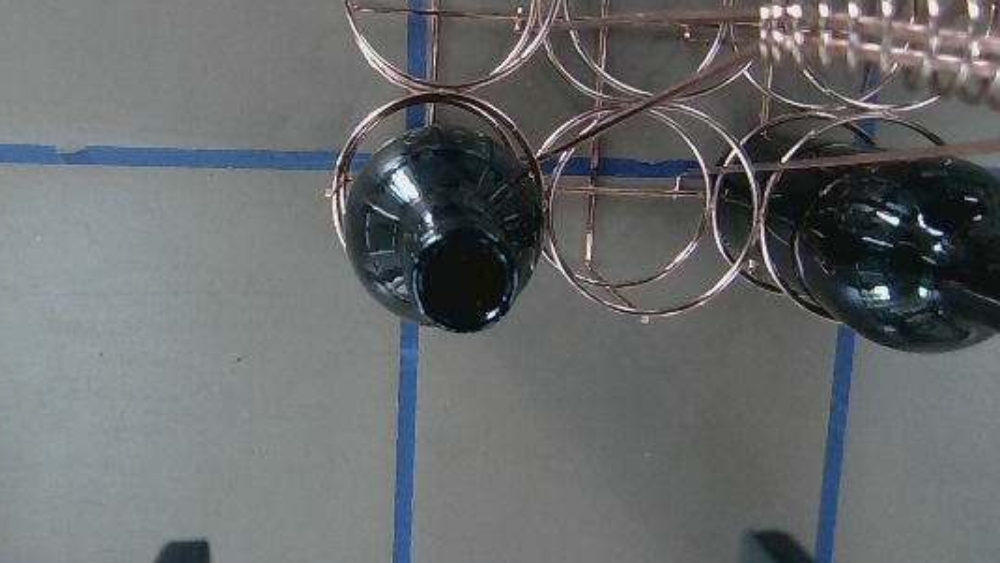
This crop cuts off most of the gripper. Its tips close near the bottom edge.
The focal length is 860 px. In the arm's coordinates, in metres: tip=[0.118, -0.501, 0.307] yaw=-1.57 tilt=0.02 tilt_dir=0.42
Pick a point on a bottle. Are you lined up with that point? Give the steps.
Bottle: pixel (432, 178)
Spot straight below the gripper: (434, 298)
Error right in the picture ~ -0.004 m
Error up in the picture ~ 0.067 m
Picture right, in the arm's axes = (cos(yaw), sin(yaw)) = (cos(-1.57), sin(-1.57)) = (0.001, -1.000)
Picture up, in the arm's axes = (-sin(yaw), cos(yaw)) = (1.000, 0.001)
Move = error right * picture right + error up * picture up = -0.004 * (0.001, -1.000) + 0.067 * (1.000, 0.001) = (0.067, 0.004) m
New position = tip + move = (0.118, -0.501) + (0.067, 0.004) = (0.185, -0.497) m
Length of the move = sqrt(0.067**2 + 0.004**2) = 0.067 m
Lined up (within 0.02 m)? 0.067 >= 0.02, so no
